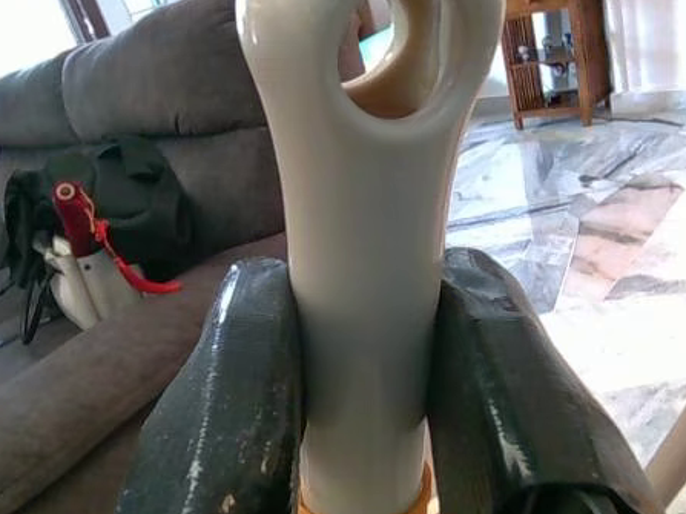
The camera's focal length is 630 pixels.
<question>I'd like the distance from the camera to the spot at pixel (x=585, y=224). Use cm. Return JSON.</question>
<answer>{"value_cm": 162.7}</answer>
<question>Which has the larger distance to the camera, the spot at pixel (x=260, y=418) or the spot at pixel (x=373, y=433)? Return JSON.</question>
<answer>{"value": "spot at pixel (x=373, y=433)"}</answer>
<question>whats closer to the camera the spot at pixel (x=432, y=299) or the spot at pixel (x=125, y=237)
Return JSON.</question>
<answer>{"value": "spot at pixel (x=432, y=299)"}</answer>
<question>From this vantage point, how far off is the spot at pixel (x=327, y=137), in cm? Return JSON.</question>
<answer>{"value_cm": 6.8}</answer>
<question>Let me know whether the spot at pixel (x=309, y=204) is farther from the camera than 3 cm. Return JSON.</question>
<answer>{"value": true}</answer>
<question>I'm wondering how far the spot at pixel (x=260, y=418) is from the spot at pixel (x=432, y=299). Use cm. Return JSON.</question>
<answer>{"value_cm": 3.0}</answer>
<question>How distant is the spot at pixel (x=327, y=137) from the spot at pixel (x=309, y=204), in cm? Return JSON.</question>
<answer>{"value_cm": 0.9}</answer>
